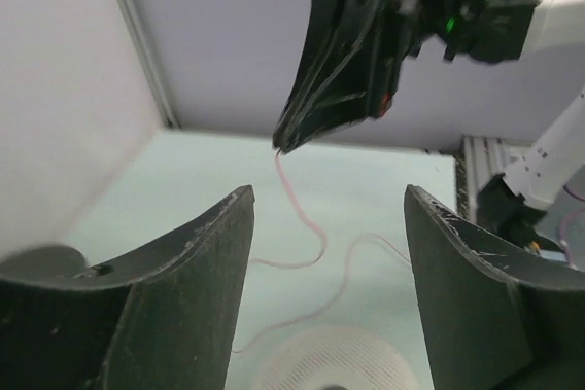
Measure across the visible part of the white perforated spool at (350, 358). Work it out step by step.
True size: about 15.7 cm
Endpoints: (271, 358), (402, 358)
Size in the image = 402 - 271 = 131 px
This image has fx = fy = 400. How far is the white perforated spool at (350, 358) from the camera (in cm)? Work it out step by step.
Distance = focal length * true size / size in the image = 400 * 15.7 / 131 = 47.9 cm
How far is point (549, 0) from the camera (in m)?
0.355
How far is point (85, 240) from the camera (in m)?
0.722
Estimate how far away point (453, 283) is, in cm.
9.3
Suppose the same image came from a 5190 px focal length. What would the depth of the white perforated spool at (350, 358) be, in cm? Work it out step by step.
Distance = focal length * true size / size in the image = 5190 * 15.7 / 131 = 622.0 cm
